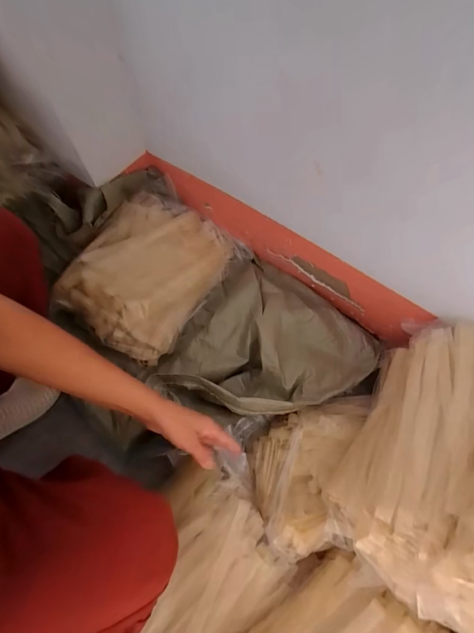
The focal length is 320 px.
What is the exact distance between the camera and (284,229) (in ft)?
2.111

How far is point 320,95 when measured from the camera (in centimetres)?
23.7

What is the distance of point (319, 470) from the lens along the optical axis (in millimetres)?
526

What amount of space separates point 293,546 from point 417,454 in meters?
0.206

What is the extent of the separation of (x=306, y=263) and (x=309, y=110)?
1.420 ft

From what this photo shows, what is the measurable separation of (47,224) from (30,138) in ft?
0.557

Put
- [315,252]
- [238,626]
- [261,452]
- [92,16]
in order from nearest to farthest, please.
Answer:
[92,16]
[238,626]
[261,452]
[315,252]

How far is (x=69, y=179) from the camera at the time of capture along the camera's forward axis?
2.227 feet

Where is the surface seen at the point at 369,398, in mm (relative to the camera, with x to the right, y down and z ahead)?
(251, 156, 607)

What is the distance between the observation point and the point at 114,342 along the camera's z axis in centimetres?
63.9

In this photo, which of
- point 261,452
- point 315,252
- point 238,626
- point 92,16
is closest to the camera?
point 92,16

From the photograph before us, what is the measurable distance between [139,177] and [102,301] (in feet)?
0.964

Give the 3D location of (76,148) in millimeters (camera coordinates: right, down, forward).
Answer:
(-275, -288, 549)

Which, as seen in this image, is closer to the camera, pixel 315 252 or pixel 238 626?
pixel 238 626

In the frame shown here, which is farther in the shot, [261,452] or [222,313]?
[222,313]

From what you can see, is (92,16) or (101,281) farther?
(101,281)

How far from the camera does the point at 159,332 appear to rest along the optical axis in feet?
2.153

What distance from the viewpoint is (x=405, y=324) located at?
59.7cm

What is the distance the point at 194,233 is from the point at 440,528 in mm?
659

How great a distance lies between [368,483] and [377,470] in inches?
0.82

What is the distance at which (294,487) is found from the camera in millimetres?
504

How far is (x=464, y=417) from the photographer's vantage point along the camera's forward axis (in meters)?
0.413

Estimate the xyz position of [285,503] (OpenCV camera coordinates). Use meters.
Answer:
(0.072, 0.278, 0.475)
